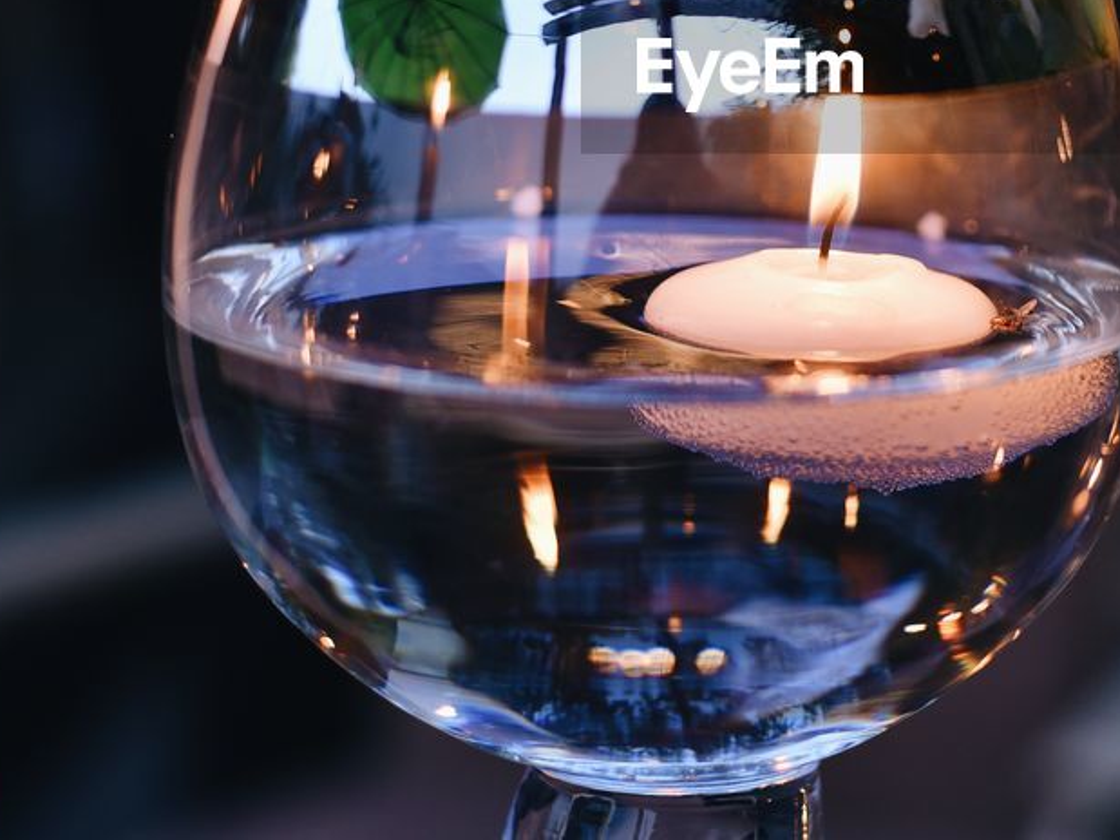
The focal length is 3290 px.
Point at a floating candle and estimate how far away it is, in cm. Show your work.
Pixel: (822, 285)
Edge pixels: (652, 299), (979, 288)
Size in pixels = √((979 − 652)² + (299 − 288)²) = 327 px
True size ≈ 4.4 cm
Depth = focal length × true size / size in pixels = 3290 × 4.4 / 327 = 44.3 cm
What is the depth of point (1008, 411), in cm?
43.5
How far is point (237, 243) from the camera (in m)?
0.453
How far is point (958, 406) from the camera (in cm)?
43.0
